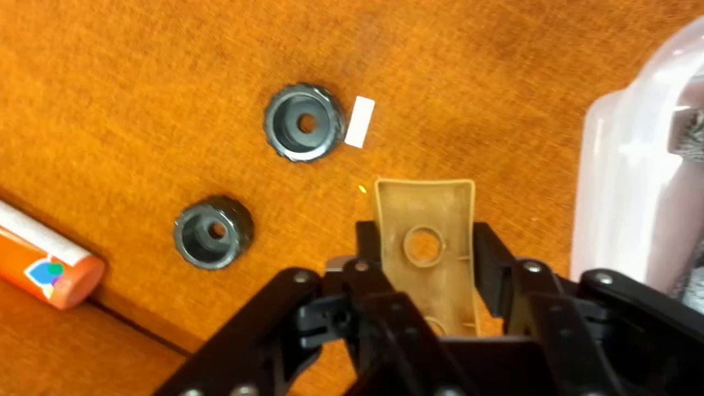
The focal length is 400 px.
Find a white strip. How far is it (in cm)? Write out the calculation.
Position in the image: (360, 122)
Edges: (352, 146), (366, 97)
Size in pixels = √((366 - 352)² + (146 - 97)²) = 51 px
Physical size ≈ 4.0 cm
Depth = focal length × physical size / size in pixels = 400 × 4.0 / 51 = 31.4 cm
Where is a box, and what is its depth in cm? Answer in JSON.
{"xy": [616, 187], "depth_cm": 19.0}
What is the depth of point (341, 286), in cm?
12.3
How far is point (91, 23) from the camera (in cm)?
33.6
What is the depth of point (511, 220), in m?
0.329
